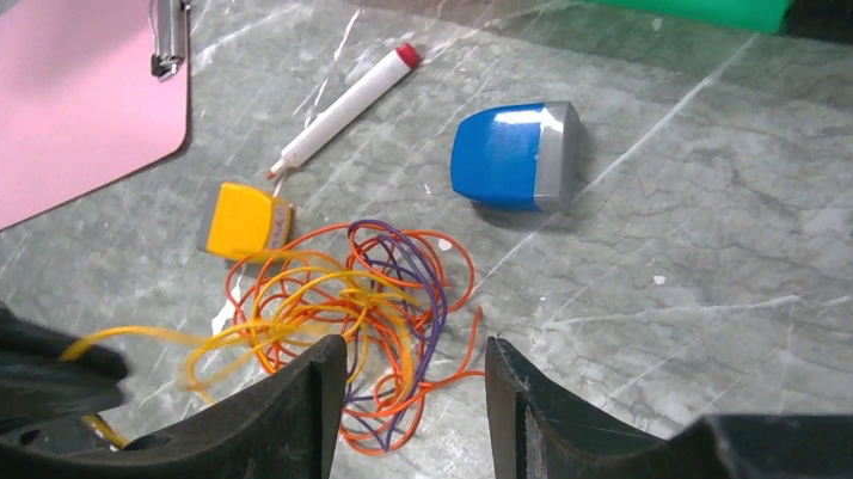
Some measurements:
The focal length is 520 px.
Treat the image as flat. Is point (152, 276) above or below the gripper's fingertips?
above
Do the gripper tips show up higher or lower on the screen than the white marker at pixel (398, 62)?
lower
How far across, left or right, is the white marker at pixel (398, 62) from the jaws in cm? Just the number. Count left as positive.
1.4
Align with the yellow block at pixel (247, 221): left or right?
left
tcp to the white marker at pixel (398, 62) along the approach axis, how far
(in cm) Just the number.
17.5
